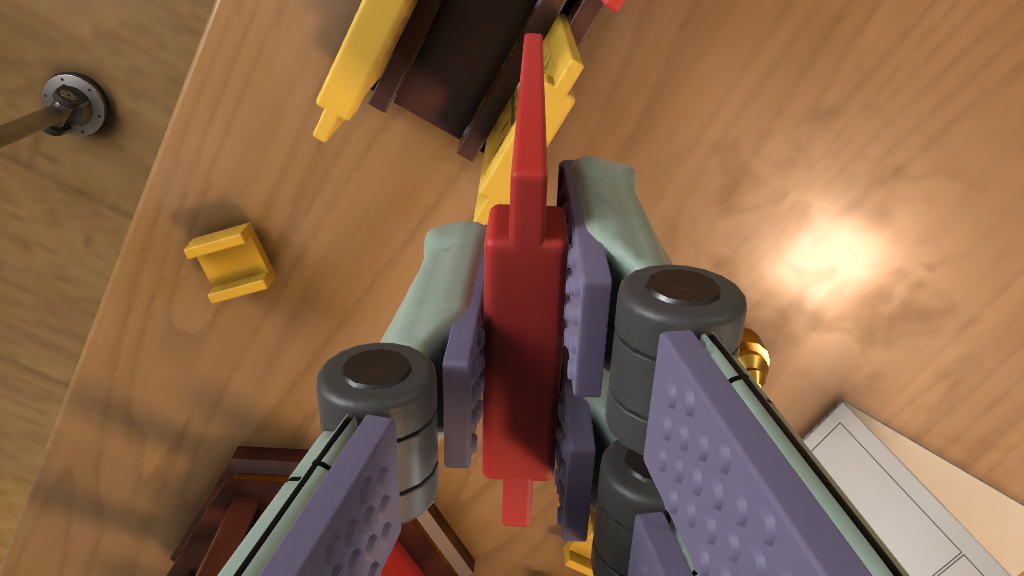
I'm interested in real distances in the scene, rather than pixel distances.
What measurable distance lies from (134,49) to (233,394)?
2.961 ft

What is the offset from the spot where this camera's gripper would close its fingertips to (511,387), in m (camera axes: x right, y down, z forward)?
(-0.002, 0.011, -0.013)

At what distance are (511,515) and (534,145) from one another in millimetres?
62

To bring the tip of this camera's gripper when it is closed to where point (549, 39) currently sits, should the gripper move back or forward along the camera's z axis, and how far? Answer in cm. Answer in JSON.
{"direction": "forward", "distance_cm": 18.1}

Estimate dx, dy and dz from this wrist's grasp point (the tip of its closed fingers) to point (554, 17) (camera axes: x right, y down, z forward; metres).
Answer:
(0.016, -0.119, 0.193)

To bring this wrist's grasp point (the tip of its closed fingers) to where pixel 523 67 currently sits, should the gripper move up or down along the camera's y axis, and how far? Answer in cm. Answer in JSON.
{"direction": "up", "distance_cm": 5.2}

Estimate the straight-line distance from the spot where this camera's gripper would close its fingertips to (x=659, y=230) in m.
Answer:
0.278

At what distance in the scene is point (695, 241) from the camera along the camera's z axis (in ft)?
1.309

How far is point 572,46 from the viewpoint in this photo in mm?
261

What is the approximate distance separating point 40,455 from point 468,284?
1683 mm

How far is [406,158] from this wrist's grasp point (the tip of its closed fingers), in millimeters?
266

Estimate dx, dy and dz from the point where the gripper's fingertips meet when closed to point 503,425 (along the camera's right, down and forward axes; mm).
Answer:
(-3, 18, -9)

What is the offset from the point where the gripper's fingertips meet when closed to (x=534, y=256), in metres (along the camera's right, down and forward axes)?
(0.001, -0.009, -0.023)

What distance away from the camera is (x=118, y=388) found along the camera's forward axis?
1.466 feet

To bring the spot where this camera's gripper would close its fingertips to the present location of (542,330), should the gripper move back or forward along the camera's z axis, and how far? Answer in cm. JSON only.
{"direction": "back", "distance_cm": 1.7}

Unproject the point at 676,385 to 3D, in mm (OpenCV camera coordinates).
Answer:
(17, 10, 78)

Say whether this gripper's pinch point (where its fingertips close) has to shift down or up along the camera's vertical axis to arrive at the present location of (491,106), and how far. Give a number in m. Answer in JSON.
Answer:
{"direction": "up", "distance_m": 0.085}

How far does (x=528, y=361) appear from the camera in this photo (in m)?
0.115

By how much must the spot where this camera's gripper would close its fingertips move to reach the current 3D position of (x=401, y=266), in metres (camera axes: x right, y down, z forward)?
(-0.061, -0.016, 0.278)

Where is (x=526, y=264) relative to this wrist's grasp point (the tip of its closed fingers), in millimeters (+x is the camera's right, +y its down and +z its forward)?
(0, -7, -22)
